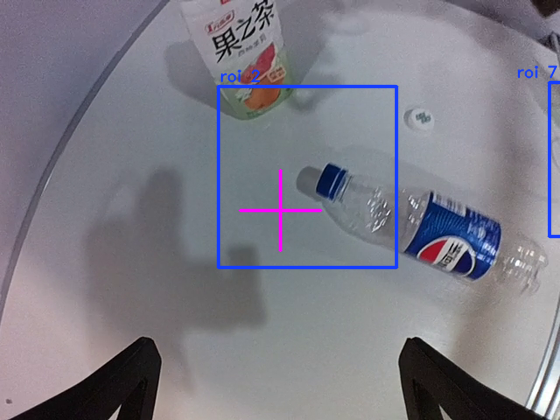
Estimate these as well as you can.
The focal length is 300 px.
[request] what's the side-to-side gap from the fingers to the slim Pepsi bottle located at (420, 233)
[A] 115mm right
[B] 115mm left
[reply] A
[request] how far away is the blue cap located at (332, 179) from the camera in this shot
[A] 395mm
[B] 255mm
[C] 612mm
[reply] B
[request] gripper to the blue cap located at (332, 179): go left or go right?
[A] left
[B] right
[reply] B
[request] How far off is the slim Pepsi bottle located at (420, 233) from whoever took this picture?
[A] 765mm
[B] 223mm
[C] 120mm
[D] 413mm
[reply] B
